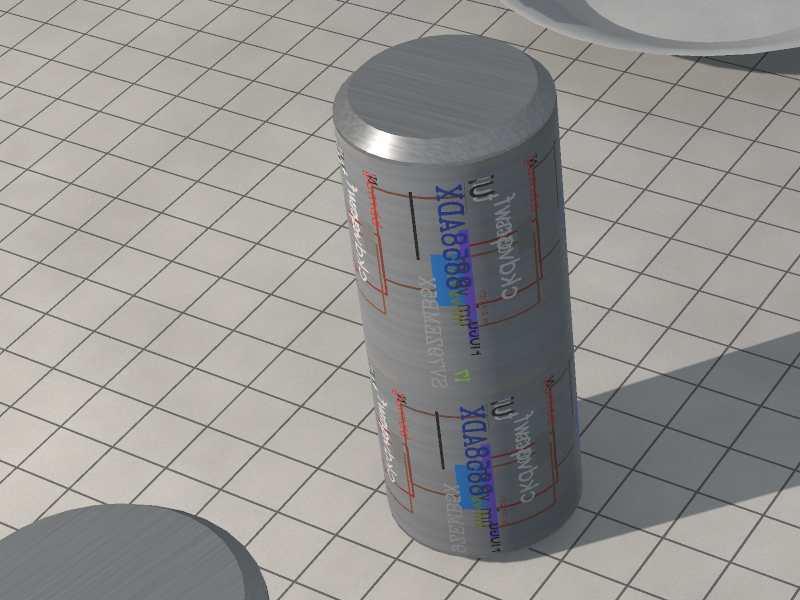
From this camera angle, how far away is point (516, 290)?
20.41 inches

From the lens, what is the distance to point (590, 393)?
622 mm

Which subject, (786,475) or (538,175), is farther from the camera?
(786,475)

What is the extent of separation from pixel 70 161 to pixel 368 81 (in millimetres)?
253

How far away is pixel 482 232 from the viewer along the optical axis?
1.655 ft

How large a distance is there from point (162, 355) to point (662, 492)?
162 mm

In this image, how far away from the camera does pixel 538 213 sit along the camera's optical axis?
51.1 cm

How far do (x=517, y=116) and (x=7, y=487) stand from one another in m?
0.21

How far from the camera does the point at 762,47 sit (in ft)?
2.34

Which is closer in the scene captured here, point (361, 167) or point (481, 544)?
point (361, 167)

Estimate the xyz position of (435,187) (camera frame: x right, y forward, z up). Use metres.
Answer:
(0.008, 0.496, 0.026)

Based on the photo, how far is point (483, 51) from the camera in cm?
51.9

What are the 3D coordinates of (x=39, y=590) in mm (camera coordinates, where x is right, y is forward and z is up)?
(-68, 408, -55)

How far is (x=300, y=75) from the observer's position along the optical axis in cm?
77.3

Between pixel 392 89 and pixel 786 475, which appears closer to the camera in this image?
pixel 392 89

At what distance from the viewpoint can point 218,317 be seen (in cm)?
66.7

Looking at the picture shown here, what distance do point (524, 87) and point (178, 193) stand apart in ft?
0.79
